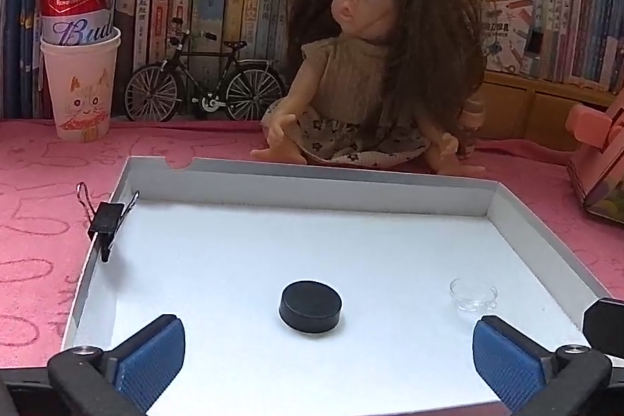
[request] Point to a black round puck, then give the depth in m.
[reply] (310, 306), 0.273 m
[request] Can you see a shallow white box lid? True or false?
[reply] true
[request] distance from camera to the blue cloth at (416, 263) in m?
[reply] I can't spot any blue cloth.
[request] Where in the image do you see the black binder clip, and how far from the camera (in m)?
[reply] (109, 219), 0.269 m
[request] Where in the image do you see the paper cup, and how far from the camera (in m)?
[reply] (82, 91), 0.414 m
